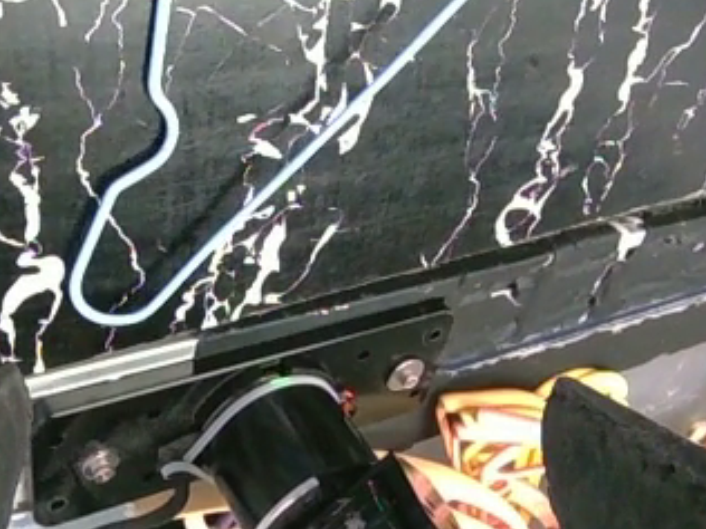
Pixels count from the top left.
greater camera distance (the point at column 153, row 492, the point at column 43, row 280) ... the point at column 153, row 492
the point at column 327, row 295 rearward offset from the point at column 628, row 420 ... 24.7 cm
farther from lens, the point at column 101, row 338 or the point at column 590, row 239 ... the point at column 590, row 239
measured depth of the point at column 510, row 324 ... 46.5 cm
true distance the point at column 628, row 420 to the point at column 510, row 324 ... 34.9 cm
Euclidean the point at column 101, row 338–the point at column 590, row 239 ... 25.8 cm
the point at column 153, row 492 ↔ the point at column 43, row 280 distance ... 12.5 cm
